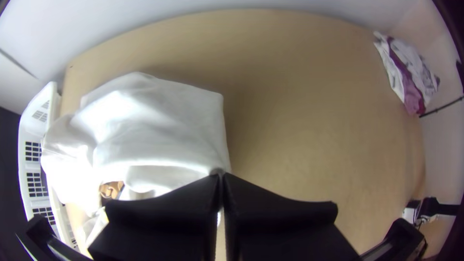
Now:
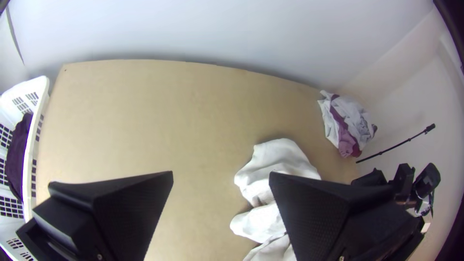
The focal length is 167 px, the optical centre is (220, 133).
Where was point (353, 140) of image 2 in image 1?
[418, 94]
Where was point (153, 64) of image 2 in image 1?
[166, 24]
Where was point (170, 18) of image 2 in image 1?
out of view
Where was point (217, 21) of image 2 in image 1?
out of view
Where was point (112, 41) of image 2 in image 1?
[115, 18]
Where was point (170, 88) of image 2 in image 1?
[193, 45]
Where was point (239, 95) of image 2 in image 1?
[285, 39]
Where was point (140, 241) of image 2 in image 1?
on the gripper
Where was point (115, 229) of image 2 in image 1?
on the gripper
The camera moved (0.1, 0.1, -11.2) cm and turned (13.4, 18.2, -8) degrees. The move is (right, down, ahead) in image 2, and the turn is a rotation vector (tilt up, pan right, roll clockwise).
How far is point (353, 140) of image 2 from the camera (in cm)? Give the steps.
In image 1: (418, 94)
Lens distortion: too large to triangulate
Depth by eye ≈ 53.9 cm
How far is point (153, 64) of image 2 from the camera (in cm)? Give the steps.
In image 1: (166, 24)
Lens distortion: too large to triangulate
Depth by eye ≈ 42.5 cm
